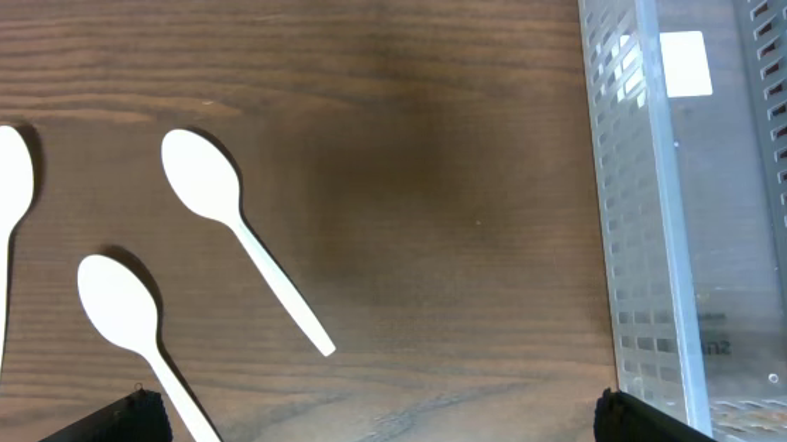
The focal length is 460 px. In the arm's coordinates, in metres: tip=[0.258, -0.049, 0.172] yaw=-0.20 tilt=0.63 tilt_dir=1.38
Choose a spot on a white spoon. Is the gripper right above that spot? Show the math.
White spoon: pixel (199, 171)
Spot straight below the gripper: (377, 363)
Error right in the picture ≈ -0.114 m
Error up in the picture ≈ 0.119 m
Picture right, in the arm's axes = (cos(yaw), sin(yaw)) = (cos(-0.20), sin(-0.20)) = (0.980, -0.199)
Picture up, in the arm's axes = (-sin(yaw), cos(yaw)) = (0.199, 0.980)
Move = error right · picture right + error up · picture up = -0.114 · (0.980, -0.199) + 0.119 · (0.199, 0.980) = (-0.088, 0.139) m
Goal = tip + move = (0.258, -0.049) + (-0.088, 0.139) = (0.170, 0.090) m
Distance to move = √((-0.088)² + 0.139²) = 0.165 m
Lined up (within 0.02 m)? 0.165 ≥ 0.02, so no
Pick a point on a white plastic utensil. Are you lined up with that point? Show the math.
White plastic utensil: pixel (6, 177)
Spot straight below the gripper: (377, 363)
Error right in the picture ≈ -0.241 m
Error up in the picture ≈ 0.115 m
Picture right, in the arm's axes = (cos(yaw), sin(yaw)) = (cos(-0.20), sin(-0.20)) = (0.980, -0.199)
Picture up, in the arm's axes = (-sin(yaw), cos(yaw)) = (0.199, 0.980)
Move = error right · picture right + error up · picture up = -0.241 · (0.980, -0.199) + 0.115 · (0.199, 0.980) = (-0.213, 0.161) m
Goal = tip + move = (0.258, -0.049) + (-0.213, 0.161) = (0.045, 0.112) m
Distance to move = √((-0.213)² + 0.161²) = 0.267 m
Lined up (within 0.02 m)? 0.267 ≥ 0.02, so no
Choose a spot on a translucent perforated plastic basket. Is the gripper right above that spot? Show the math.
Translucent perforated plastic basket: pixel (705, 65)
Spot straight below the gripper: (377, 363)
Error right in the picture ≈ 0.213 m
Error up in the picture ≈ 0.191 m
Picture right, in the arm's axes = (cos(yaw), sin(yaw)) = (cos(-0.20), sin(-0.20)) = (0.980, -0.199)
Picture up, in the arm's axes = (-sin(yaw), cos(yaw)) = (0.199, 0.980)
Move = error right · picture right + error up · picture up = 0.213 · (0.980, -0.199) + 0.191 · (0.199, 0.980) = (0.247, 0.145) m
Goal = tip + move = (0.258, -0.049) + (0.247, 0.145) = (0.505, 0.096) m
Distance to move = √(0.247² + 0.145²) = 0.286 m
Lined up (within 0.02 m)? 0.286 ≥ 0.02, so no
